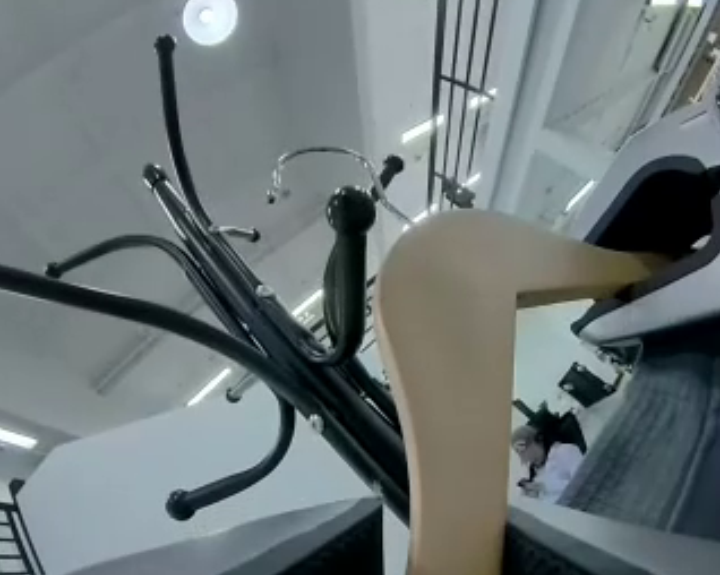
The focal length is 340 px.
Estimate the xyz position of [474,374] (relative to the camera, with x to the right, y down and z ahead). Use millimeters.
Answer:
(35, 27, 98)

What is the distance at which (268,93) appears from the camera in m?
4.371

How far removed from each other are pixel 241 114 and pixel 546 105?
3.653 metres

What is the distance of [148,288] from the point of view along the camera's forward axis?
15.768ft

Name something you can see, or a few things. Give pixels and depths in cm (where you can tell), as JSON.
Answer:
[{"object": "hanger", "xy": [449, 415]}, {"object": "rack", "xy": [247, 347], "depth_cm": 22.7}]

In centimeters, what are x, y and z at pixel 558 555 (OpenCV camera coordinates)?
(4.3, 6.1, 5.5)

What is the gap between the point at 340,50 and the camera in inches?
167.84

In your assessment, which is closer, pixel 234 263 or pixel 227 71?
pixel 234 263

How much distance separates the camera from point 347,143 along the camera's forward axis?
5455 mm

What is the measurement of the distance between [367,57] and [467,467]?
5023 mm

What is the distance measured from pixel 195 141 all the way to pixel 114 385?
12.262 ft

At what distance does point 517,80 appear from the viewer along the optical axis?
8.365 ft

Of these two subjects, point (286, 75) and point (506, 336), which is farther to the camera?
point (286, 75)

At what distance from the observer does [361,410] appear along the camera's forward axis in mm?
209

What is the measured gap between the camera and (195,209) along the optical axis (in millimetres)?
326

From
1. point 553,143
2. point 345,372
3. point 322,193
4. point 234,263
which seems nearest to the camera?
point 345,372

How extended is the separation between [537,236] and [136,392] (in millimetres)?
6427

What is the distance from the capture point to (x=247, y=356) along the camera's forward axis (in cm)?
22.3
